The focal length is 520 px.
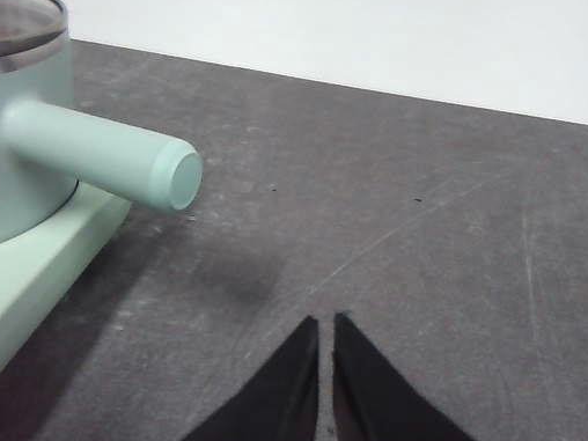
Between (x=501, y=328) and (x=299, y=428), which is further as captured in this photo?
(x=501, y=328)

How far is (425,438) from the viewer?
7.3cm

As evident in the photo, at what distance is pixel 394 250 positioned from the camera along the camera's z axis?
1.269 ft

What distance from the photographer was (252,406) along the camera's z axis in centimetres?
8.3

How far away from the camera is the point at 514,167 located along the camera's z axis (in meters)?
0.541

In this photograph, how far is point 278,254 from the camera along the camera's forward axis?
1.204 ft

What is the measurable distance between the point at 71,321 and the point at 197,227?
114 mm

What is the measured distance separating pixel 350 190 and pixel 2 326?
29.7 centimetres

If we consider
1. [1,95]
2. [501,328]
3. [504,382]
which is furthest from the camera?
[501,328]

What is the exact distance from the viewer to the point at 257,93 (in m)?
0.636

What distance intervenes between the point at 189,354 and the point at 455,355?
151 millimetres

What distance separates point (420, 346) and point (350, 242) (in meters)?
0.106

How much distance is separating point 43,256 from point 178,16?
531 mm

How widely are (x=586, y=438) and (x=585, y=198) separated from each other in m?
0.301

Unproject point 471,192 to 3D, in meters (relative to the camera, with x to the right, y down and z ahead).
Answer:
(0.167, -0.026, 0.482)

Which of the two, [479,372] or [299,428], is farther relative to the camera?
[479,372]

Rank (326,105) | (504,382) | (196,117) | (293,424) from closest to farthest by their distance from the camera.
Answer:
(293,424), (504,382), (196,117), (326,105)

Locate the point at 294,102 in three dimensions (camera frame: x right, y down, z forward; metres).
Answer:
(0.001, -0.143, 0.629)

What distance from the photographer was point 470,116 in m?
0.665

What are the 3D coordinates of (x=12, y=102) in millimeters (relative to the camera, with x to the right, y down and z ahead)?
(-119, -50, 229)

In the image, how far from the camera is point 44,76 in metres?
0.244

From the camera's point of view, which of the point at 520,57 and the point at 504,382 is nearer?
the point at 504,382

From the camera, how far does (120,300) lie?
31.2cm
